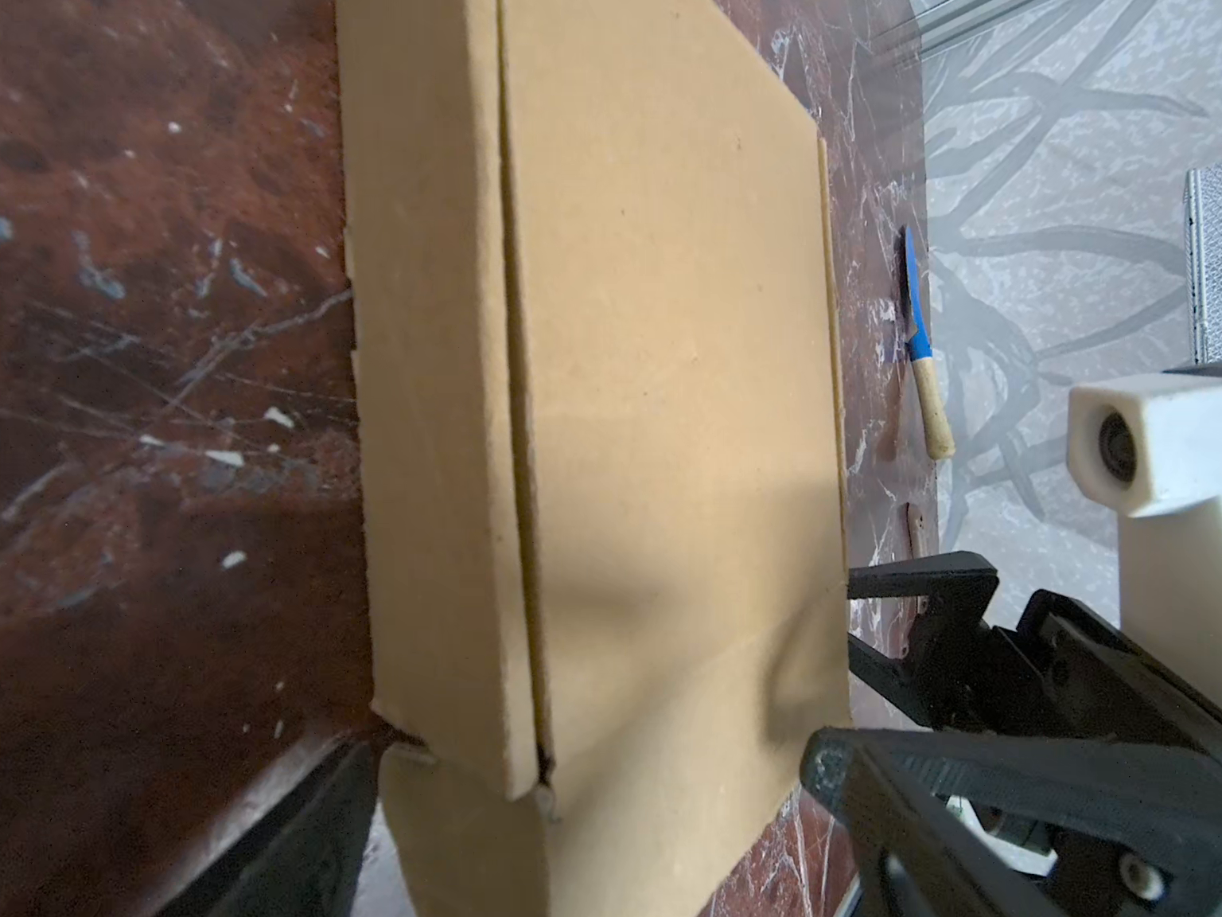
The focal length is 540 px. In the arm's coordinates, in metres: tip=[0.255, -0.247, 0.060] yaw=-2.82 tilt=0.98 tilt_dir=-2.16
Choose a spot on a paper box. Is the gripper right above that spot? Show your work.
Paper box: pixel (676, 367)
Where the gripper would land: (601, 778)
Gap right in the picture ≈ 0.025 m
Gap up in the picture ≈ 0.073 m
Picture right, in the arm's axes = (cos(yaw), sin(yaw)) = (cos(-2.82), sin(-2.82)) = (-0.949, -0.316)
Picture up, in the arm's axes = (-sin(yaw), cos(yaw)) = (0.316, -0.949)
Move = gap right × picture right + gap up × picture up = 0.025 × (-0.949, -0.316) + 0.073 × (0.316, -0.949) = (-0.001, -0.077) m
Goal = tip + move = (0.255, -0.247) + (-0.001, -0.077) = (0.254, -0.324) m
Distance to move = √((-0.001)² + (-0.077)²) = 0.077 m
Lined up (within 0.02 m)? 0.077 ≥ 0.02, so no
